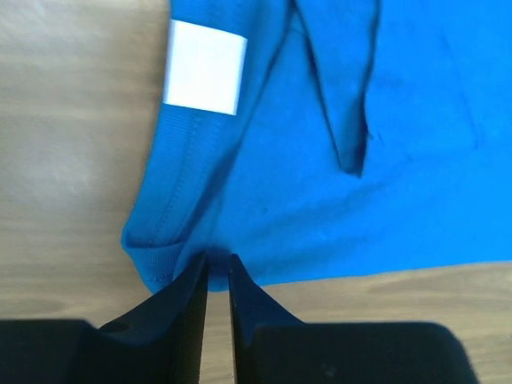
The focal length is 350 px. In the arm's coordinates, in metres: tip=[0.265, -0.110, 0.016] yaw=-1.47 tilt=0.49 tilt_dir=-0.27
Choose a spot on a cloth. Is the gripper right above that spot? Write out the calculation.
Cloth: pixel (361, 161)
Where the gripper would land: (214, 257)
Gap right in the picture: about 0.059 m
Gap up in the picture: about 0.041 m
Picture right, in the arm's axes = (cos(yaw), sin(yaw)) = (cos(-1.47), sin(-1.47)) = (0.101, -0.995)
Picture up, in the arm's axes = (-sin(yaw), cos(yaw)) = (0.995, 0.101)
Move = gap right * picture right + gap up * picture up = 0.059 * (0.101, -0.995) + 0.041 * (0.995, 0.101) = (0.047, -0.055) m
Target = tip + move = (0.265, -0.110) + (0.047, -0.055) = (0.312, -0.165) m
Length of the move = sqrt(0.047^2 + (-0.055)^2) = 0.072 m
Lined up (within 0.02 m)? 0.072 >= 0.02, so no
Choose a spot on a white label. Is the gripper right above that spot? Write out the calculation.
White label: pixel (205, 57)
Where the gripper would land: (214, 257)
Gap right in the picture: about -0.003 m
Gap up in the picture: about 0.080 m
Picture right, in the arm's axes = (cos(yaw), sin(yaw)) = (cos(-1.47), sin(-1.47)) = (0.101, -0.995)
Picture up, in the arm's axes = (-sin(yaw), cos(yaw)) = (0.995, 0.101)
Move = gap right * picture right + gap up * picture up = -0.003 * (0.101, -0.995) + 0.080 * (0.995, 0.101) = (0.079, 0.011) m
Target = tip + move = (0.265, -0.110) + (0.079, 0.011) = (0.344, -0.099) m
Length of the move = sqrt(0.079^2 + 0.011^2) = 0.080 m
Lined up (within 0.02 m)? 0.080 >= 0.02, so no
